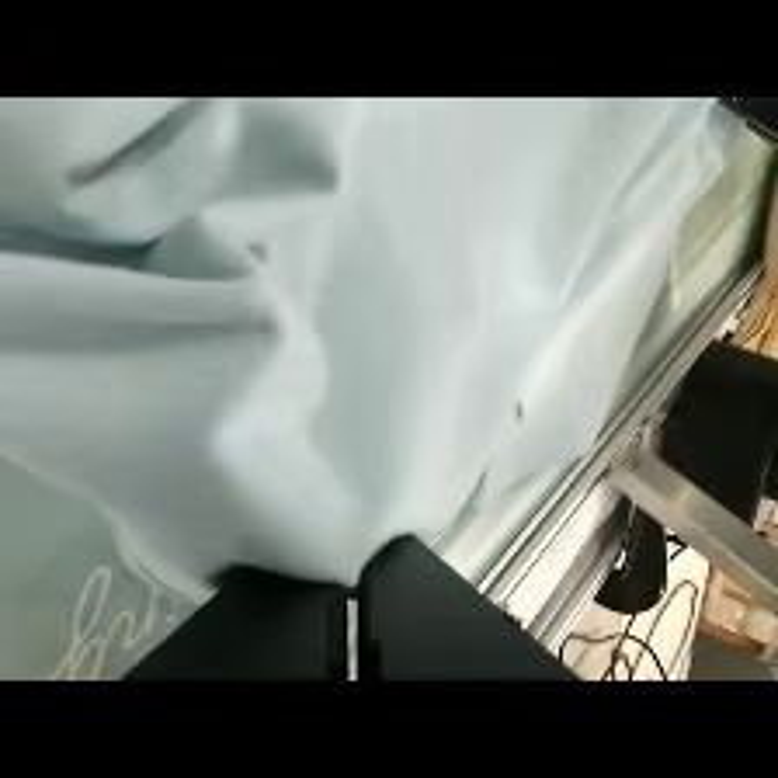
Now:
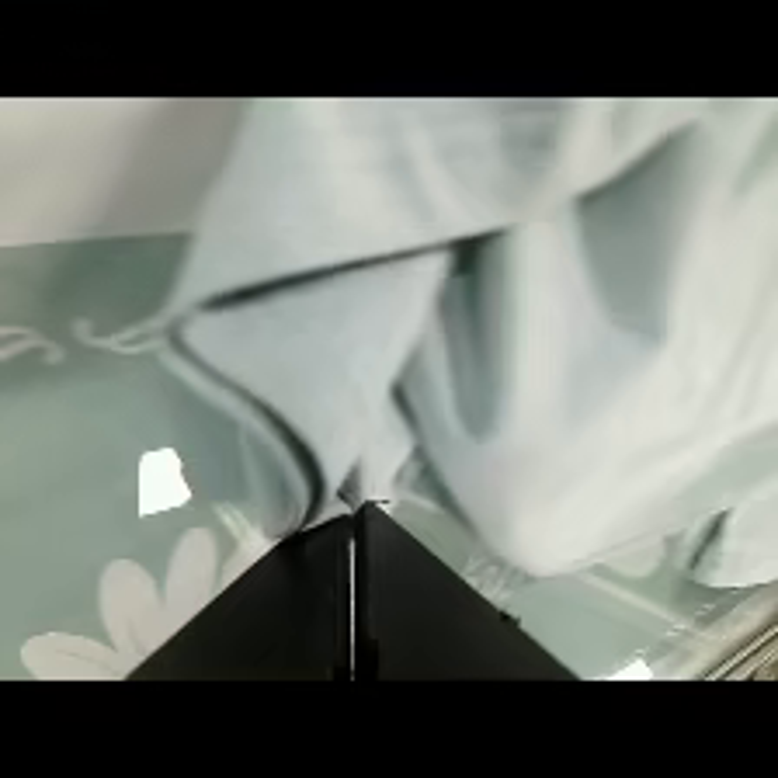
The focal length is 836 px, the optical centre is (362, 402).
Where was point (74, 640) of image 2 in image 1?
out of view
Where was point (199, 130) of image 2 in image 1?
out of view
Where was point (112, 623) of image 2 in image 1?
out of view
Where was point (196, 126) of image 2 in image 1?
out of view
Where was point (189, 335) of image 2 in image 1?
out of view
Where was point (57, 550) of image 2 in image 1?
out of view
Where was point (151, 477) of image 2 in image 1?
out of view
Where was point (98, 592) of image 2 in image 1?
out of view
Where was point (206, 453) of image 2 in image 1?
out of view
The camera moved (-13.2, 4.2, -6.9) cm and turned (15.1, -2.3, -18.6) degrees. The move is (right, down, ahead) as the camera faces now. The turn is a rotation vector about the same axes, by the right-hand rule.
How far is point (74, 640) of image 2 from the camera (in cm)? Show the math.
Match in image 1: out of view, so can't triangulate
Depth: about 19.4 cm
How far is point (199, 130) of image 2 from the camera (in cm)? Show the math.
Match in image 1: out of view, so can't triangulate
Depth: about 15.6 cm
